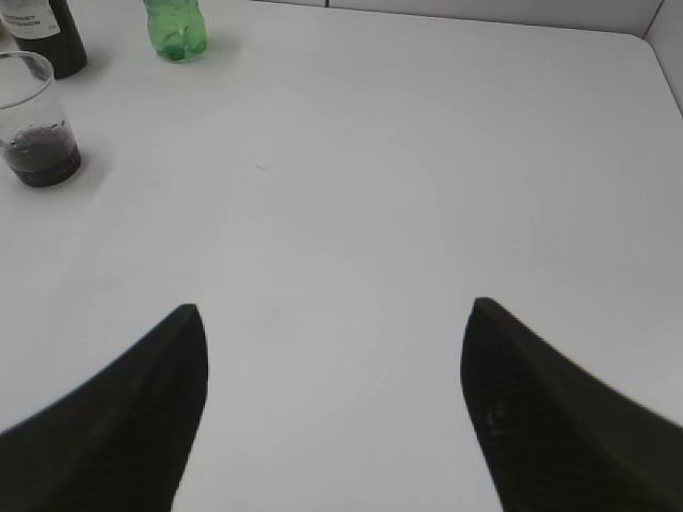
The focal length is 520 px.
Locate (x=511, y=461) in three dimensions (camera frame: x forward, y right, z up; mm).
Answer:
(98, 31, -42)

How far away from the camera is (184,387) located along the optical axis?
0.337 ft

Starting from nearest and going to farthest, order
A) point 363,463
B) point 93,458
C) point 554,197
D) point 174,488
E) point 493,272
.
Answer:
point 93,458, point 174,488, point 363,463, point 493,272, point 554,197

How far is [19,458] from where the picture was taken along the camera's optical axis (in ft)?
0.209

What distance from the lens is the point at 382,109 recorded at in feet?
1.712

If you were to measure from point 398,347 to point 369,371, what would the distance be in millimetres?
27

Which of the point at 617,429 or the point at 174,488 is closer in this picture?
the point at 617,429

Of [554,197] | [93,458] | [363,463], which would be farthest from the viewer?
[554,197]

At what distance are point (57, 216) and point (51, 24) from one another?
0.204 m

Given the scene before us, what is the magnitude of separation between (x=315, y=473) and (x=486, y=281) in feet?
0.602

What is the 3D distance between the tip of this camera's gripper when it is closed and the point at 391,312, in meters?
0.257

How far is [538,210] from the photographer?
44.0 centimetres

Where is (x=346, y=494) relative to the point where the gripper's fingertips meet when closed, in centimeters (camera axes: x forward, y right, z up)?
(17.6, 0.2, -12.0)

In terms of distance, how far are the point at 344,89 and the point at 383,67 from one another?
58 millimetres

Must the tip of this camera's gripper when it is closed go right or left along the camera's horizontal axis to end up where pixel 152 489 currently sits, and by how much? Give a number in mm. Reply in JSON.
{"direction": "left", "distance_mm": 31}

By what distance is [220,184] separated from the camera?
451 mm

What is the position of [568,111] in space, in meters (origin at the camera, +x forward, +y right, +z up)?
(0.527, 0.224, 0.126)

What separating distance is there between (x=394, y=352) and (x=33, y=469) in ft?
0.999

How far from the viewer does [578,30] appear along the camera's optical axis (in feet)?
2.057

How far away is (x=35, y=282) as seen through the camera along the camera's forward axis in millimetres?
383

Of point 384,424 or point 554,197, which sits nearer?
point 384,424

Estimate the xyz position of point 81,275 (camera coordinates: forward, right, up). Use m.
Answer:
(0.387, -0.192, -0.028)

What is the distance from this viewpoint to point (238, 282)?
0.386m

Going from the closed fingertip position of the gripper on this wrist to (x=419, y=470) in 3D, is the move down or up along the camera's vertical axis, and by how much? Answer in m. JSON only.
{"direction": "down", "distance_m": 0.111}

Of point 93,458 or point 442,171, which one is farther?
point 442,171

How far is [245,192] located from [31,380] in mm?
205

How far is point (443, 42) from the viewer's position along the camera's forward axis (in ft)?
1.979
